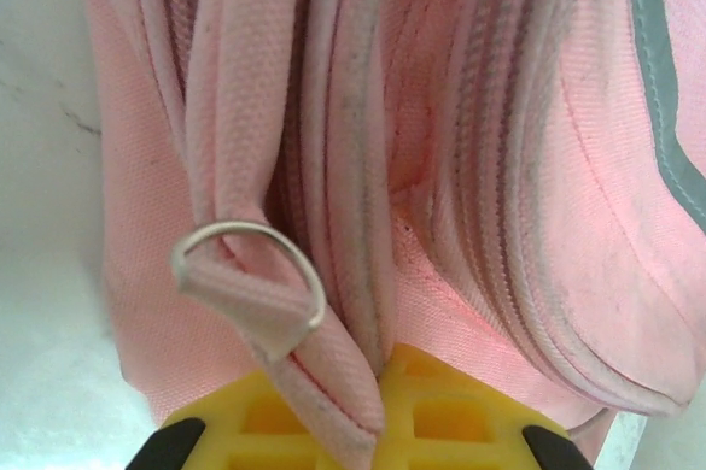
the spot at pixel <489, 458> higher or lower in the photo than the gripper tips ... Lower.
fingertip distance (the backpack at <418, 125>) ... 5.4 centimetres.
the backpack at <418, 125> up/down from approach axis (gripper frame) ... Up: 5.1 centimetres.
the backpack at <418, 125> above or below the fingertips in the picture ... Above.
